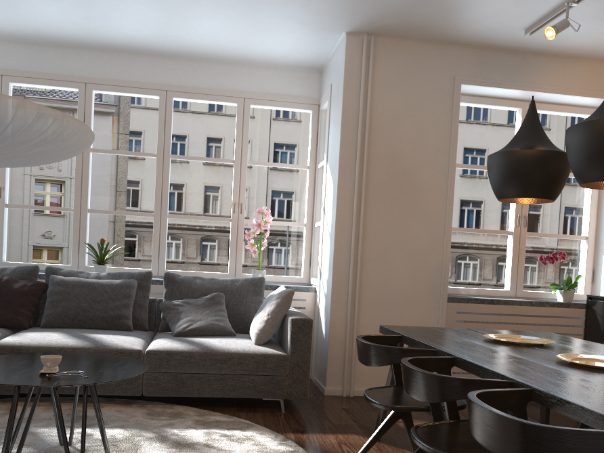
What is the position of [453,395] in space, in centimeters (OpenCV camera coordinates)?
(52, 58, 202)

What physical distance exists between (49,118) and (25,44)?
3.08 m

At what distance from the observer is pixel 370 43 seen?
475 cm

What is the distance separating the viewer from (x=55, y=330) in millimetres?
4186

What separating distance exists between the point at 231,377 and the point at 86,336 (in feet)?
3.40

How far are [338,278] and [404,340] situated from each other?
1552 millimetres

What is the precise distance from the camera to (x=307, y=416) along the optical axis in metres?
3.91

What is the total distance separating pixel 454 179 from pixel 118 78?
3006 mm

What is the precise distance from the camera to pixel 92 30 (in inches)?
195

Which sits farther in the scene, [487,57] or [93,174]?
[93,174]

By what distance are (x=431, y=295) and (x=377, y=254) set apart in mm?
554

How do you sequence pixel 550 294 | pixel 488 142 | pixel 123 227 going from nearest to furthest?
pixel 550 294
pixel 488 142
pixel 123 227

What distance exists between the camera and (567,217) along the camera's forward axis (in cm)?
4985

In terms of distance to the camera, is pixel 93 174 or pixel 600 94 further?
pixel 93 174

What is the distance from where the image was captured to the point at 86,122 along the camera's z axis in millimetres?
5299

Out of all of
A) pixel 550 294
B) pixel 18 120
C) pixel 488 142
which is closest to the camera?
pixel 18 120

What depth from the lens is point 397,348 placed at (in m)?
2.69

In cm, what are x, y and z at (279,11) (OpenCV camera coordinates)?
(-16, -151, 439)

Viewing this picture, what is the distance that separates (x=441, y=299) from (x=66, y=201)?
5906 centimetres

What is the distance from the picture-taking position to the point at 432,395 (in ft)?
6.76

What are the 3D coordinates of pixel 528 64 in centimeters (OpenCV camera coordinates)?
(181, -128, 496)

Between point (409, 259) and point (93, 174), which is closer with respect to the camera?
point (409, 259)

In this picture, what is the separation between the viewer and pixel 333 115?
5.00 m
